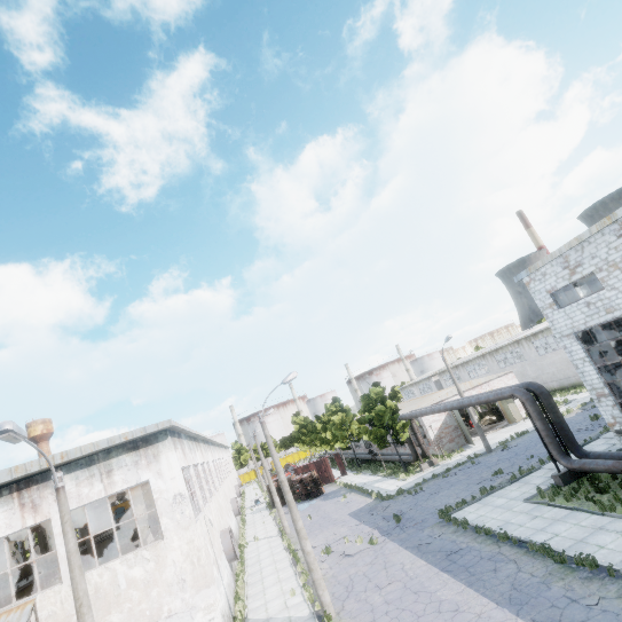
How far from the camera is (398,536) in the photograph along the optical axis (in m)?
20.6

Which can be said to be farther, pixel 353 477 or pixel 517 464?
pixel 353 477

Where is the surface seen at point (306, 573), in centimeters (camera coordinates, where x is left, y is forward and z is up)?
(28, 1965, -1472)

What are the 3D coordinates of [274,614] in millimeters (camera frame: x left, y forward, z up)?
(1787, 16818, -14693)

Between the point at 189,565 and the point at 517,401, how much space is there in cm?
3783

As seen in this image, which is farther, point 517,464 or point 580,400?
point 580,400

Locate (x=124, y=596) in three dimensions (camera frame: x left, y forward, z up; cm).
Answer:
(773, 1428, -1185)

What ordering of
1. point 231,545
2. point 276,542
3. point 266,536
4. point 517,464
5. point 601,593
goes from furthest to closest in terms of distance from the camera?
1. point 266,536
2. point 276,542
3. point 517,464
4. point 231,545
5. point 601,593

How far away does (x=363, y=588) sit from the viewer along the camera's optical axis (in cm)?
1619

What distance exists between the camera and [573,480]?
1906cm

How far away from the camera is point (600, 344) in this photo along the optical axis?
20.1 metres

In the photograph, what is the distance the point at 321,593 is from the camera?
14835 millimetres

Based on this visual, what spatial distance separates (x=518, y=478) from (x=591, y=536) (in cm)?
903

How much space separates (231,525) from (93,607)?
66.0ft

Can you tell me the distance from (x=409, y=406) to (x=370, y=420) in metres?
10.7

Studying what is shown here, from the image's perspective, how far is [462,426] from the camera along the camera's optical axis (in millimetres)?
37281

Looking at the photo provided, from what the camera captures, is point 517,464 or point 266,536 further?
point 266,536

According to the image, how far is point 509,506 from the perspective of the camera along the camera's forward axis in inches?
748

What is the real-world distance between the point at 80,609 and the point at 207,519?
11729mm

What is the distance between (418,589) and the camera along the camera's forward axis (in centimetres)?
1445

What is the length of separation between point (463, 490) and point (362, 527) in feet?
23.7

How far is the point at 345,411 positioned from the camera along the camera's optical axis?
48892 mm

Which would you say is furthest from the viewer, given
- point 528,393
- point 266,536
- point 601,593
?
point 266,536
